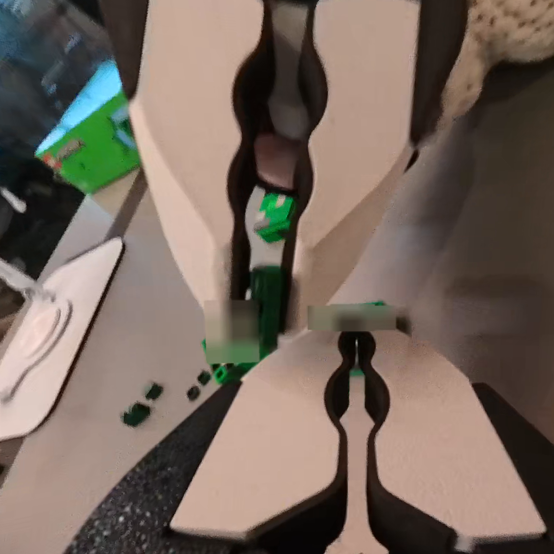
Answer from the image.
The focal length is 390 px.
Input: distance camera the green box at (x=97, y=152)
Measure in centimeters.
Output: approx. 62.6 centimeters
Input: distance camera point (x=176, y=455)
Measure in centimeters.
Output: approx. 7.7 centimeters
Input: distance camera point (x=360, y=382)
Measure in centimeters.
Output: approx. 18.5 centimeters
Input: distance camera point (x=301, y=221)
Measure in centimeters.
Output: approx. 9.1 centimeters
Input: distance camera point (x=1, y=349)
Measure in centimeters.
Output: approx. 54.6 centimeters
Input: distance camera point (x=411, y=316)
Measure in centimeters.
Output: approx. 18.8 centimeters
